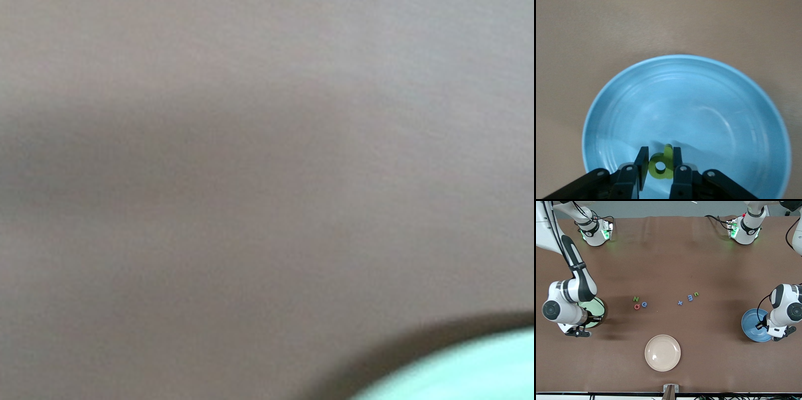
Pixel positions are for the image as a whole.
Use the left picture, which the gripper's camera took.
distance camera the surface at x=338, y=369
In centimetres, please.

approx. 22.5 cm

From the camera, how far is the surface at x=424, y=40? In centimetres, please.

approx. 21.3 cm

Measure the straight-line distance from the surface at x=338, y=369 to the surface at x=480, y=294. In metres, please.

approx. 0.047 m

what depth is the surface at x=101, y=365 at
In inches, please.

approx. 9.0 in

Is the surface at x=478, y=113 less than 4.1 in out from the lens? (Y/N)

N

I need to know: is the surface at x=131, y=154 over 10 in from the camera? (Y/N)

N

